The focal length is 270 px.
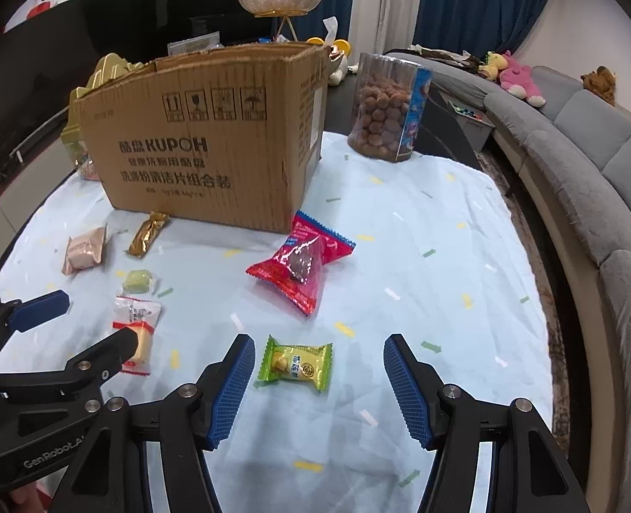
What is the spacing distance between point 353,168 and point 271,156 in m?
0.166

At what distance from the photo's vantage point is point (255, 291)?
0.198 m

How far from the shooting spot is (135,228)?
0.782 feet

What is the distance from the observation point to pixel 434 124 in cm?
48.9

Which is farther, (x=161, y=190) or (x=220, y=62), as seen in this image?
(x=161, y=190)

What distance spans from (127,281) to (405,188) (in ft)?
1.011

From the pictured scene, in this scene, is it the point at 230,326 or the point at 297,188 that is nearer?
the point at 230,326

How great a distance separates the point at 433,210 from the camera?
273 millimetres

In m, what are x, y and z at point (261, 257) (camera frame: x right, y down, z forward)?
(-0.045, 0.001, 0.219)

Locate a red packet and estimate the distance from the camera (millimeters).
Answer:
(300,263), 188 millimeters

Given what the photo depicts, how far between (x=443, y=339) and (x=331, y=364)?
0.087 metres

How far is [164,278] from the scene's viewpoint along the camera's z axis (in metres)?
0.202

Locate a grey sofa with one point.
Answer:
(595, 177)

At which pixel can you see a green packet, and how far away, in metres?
[295, 363], 0.152 metres

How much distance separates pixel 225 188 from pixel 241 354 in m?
0.150

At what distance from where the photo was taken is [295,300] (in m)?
0.179

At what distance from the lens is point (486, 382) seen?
0.152 metres

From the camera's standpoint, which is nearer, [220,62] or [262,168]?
[220,62]

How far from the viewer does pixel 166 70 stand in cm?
12.8

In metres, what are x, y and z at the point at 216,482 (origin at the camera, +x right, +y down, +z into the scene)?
(-0.061, 0.135, 0.107)
